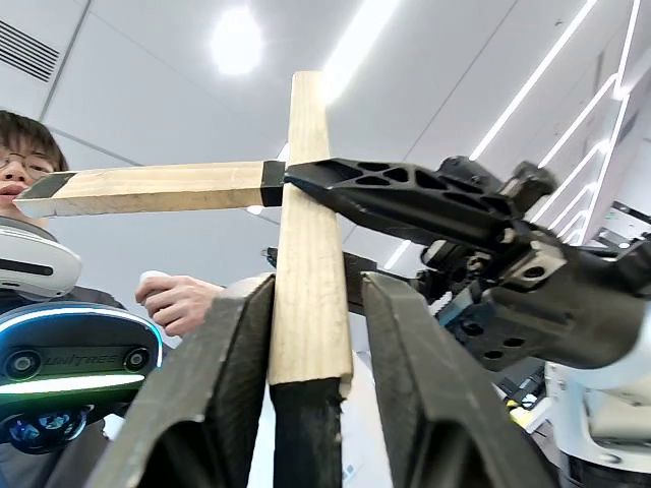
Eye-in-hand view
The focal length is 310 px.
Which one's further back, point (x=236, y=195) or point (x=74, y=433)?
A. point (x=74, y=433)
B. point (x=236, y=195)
A.
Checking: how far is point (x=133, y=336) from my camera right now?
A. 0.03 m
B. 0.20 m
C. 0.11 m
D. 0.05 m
B.
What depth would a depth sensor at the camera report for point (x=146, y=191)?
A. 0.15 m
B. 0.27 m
A.
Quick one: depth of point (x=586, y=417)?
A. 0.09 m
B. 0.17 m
B.
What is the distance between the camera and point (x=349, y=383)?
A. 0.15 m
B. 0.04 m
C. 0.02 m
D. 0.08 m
D.
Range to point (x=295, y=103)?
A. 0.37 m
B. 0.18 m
B.
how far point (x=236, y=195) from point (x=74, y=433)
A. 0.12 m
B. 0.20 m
B.
